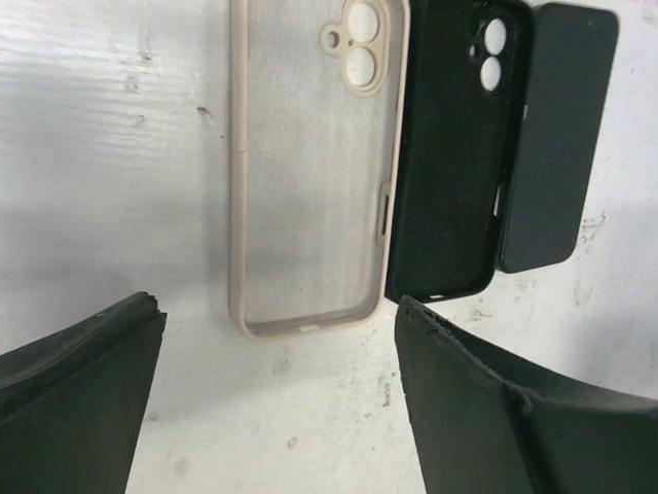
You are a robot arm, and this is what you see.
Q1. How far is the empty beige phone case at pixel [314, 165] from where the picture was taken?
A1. 19.6 centimetres

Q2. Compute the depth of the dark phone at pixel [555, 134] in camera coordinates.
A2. 26.3 centimetres

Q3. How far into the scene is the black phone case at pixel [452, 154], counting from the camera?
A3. 23.1 centimetres

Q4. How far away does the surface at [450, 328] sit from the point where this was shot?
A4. 11.2 centimetres

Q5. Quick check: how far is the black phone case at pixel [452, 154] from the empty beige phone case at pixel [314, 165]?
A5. 7.8 centimetres

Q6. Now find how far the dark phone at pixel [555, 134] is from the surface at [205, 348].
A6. 22.4 centimetres

